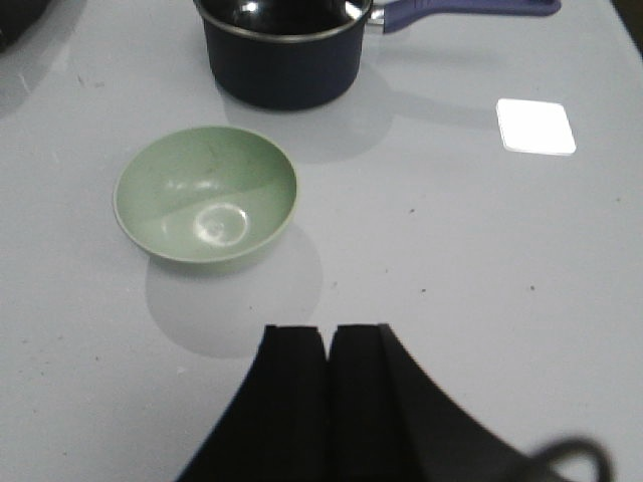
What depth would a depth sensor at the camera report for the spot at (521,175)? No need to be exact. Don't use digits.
forty-six centimetres
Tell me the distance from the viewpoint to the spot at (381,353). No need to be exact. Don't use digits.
ten centimetres
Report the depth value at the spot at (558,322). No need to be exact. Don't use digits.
thirty-seven centimetres
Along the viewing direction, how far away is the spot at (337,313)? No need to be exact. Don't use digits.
thirty-seven centimetres
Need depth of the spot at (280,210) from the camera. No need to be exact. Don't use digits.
forty centimetres
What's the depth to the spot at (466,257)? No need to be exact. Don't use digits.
forty centimetres
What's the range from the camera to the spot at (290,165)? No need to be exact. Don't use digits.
thirty-nine centimetres
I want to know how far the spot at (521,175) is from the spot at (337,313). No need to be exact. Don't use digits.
twenty-three centimetres
